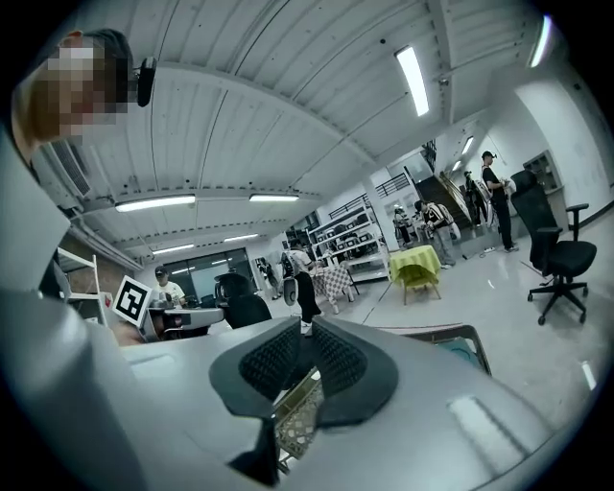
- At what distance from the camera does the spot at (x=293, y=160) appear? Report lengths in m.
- 2.49 metres
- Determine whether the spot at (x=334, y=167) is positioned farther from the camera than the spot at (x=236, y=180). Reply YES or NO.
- YES
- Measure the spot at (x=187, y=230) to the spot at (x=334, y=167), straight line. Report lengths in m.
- 4.25 metres
